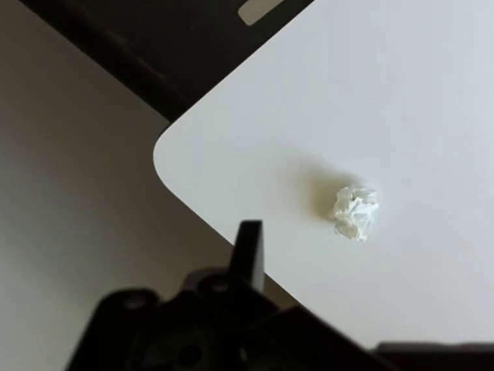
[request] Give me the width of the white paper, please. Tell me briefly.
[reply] The breadth of the white paper is about 34 mm.
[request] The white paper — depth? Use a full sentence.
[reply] The camera's distance to the white paper comes out to 391 mm.
